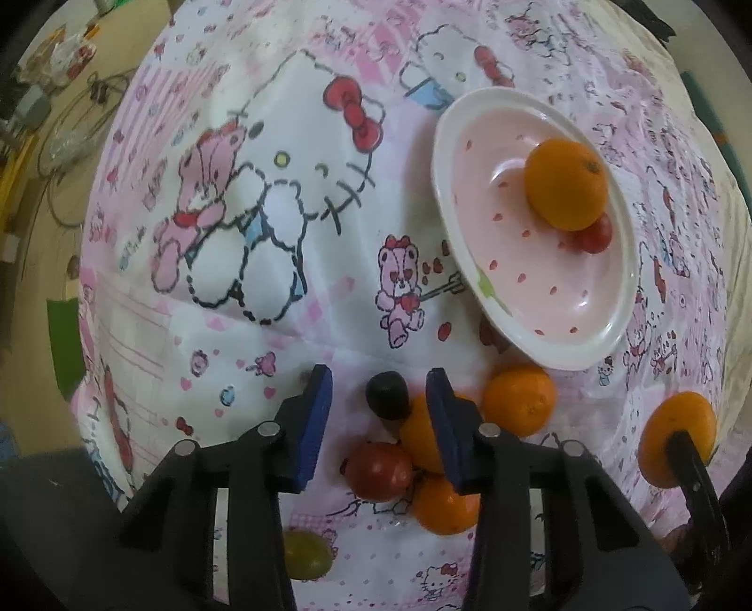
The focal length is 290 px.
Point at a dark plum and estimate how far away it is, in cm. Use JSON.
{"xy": [386, 400], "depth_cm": 12.3}
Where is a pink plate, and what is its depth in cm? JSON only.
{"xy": [555, 301], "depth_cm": 17.3}
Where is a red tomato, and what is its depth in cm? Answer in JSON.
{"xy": [594, 234], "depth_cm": 16.3}
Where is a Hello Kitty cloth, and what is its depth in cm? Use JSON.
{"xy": [263, 211], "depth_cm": 10.9}
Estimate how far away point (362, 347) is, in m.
0.129
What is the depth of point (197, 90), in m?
0.118
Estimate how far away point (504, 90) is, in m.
0.148
